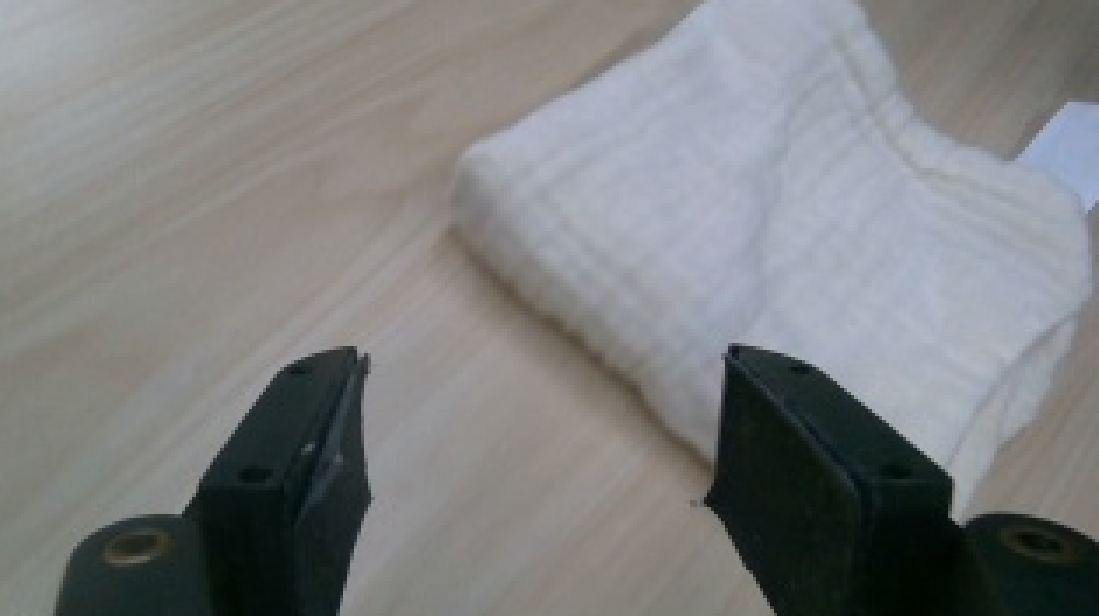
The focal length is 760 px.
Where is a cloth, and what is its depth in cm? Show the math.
Position in the image: (729, 201)
Opposite edges: (609, 73), (1007, 436)
Apparent span = sqrt((1007 - 609)^2 + (436 - 73)^2) = 539 px
Real span: about 14.7 cm
Depth = focal length * real span / apparent span = 760 * 14.7 / 539 = 20.7 cm
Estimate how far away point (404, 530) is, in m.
0.167
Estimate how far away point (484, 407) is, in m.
0.184
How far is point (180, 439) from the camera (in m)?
0.167
